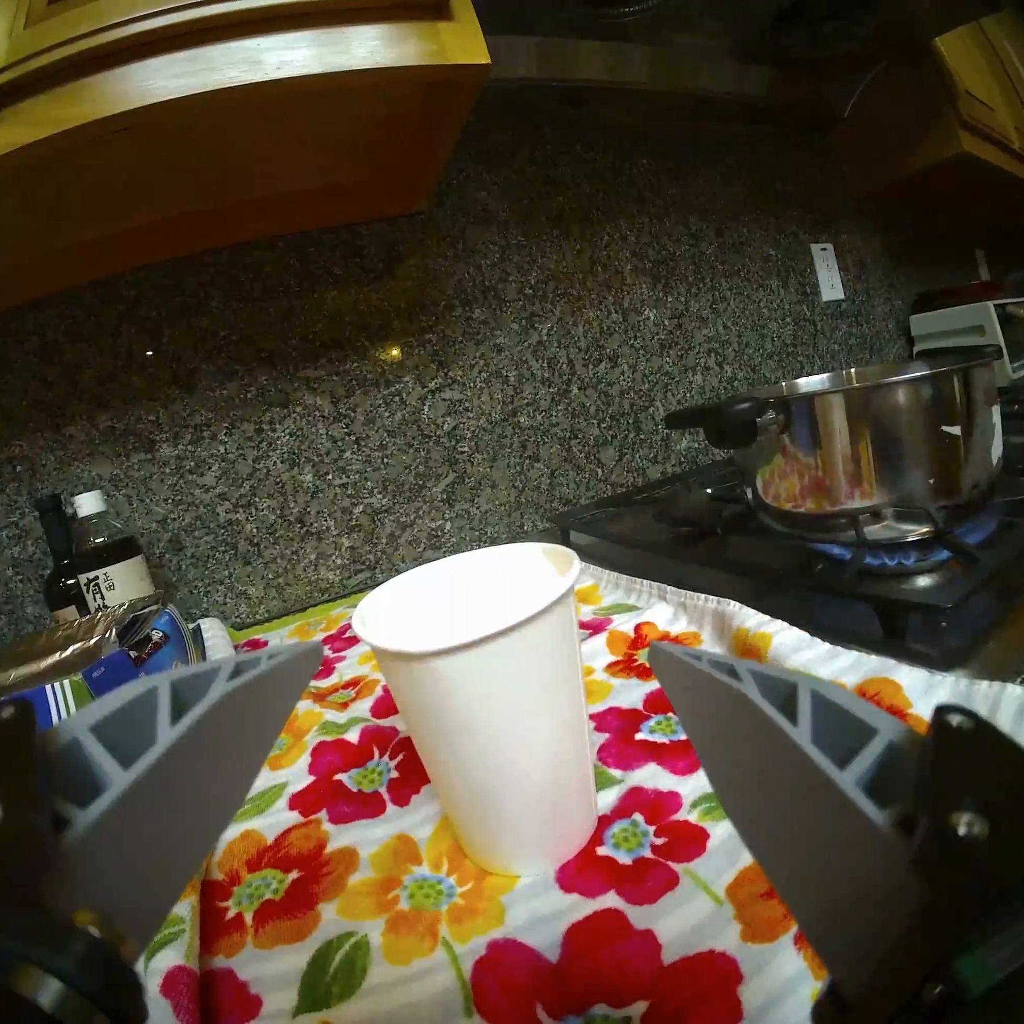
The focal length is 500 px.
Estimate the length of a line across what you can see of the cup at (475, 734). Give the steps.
Real size ~ 12.3 cm
Endpoints: (463, 553), (484, 867)
Apparent size = sqrt((484 - 463)**2 + (867 - 553)**2) = 315 px
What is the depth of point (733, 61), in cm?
67.5
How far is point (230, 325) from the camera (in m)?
0.571
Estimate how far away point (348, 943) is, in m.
0.155
